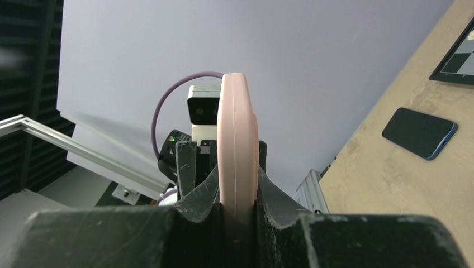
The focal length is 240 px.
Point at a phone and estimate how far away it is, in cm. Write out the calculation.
Location: (417, 130)
Edge pixels: (409, 150), (428, 114)
Apparent span = √((428 - 409)² + (150 - 114)²) = 41 px
True span ≈ 7.0 cm
Distance from the camera = focal length · true span / apparent span = 240 · 7.0 / 41 = 41.0 cm
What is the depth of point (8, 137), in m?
2.472
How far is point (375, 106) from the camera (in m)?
0.612
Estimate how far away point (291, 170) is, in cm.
79.8
